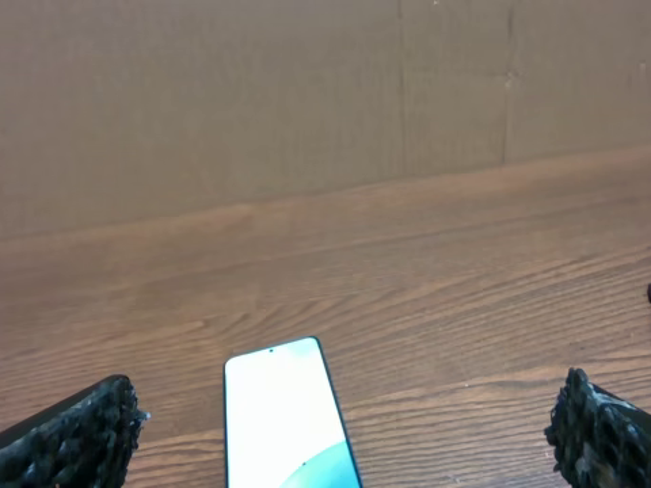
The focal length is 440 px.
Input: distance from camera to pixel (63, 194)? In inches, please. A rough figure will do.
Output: Around 24 inches.
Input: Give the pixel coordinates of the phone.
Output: (281, 415)
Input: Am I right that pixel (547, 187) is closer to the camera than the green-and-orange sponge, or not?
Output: This photo doesn't show any green-and-orange sponge.
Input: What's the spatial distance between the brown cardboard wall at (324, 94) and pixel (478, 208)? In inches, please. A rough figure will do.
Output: Around 10 inches.
